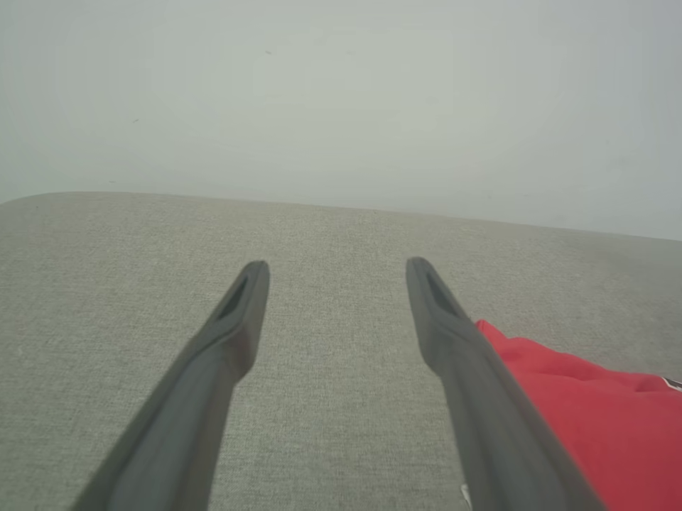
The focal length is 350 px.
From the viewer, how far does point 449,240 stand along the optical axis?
0.403 m

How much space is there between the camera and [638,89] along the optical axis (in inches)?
21.33

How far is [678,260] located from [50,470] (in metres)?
0.658

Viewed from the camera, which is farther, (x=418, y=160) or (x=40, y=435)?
(x=418, y=160)

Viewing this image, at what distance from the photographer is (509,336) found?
0.279 metres

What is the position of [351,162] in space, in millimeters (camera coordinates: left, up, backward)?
(-18, 164, -603)

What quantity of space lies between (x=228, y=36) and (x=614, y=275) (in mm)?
590

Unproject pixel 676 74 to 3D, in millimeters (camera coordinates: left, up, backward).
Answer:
(-566, 304, -528)

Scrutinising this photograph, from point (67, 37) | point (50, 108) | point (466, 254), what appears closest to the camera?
point (466, 254)

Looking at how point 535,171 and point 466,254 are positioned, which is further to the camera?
point 535,171

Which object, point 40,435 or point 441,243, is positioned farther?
point 441,243

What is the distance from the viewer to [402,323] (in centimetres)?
28.1

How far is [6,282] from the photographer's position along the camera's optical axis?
0.285m

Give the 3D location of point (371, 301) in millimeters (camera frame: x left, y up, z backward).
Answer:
(-27, -39, -300)

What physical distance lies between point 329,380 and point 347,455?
4.9cm

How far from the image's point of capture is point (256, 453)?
0.195 metres

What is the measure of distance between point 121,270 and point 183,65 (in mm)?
362

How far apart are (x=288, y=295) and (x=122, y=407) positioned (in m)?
0.135

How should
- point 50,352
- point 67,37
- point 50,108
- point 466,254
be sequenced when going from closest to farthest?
point 50,352 → point 466,254 → point 67,37 → point 50,108

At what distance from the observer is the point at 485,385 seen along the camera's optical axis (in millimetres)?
64

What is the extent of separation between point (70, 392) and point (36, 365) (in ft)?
0.119

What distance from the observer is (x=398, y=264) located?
349mm

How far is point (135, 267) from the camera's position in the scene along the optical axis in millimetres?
313
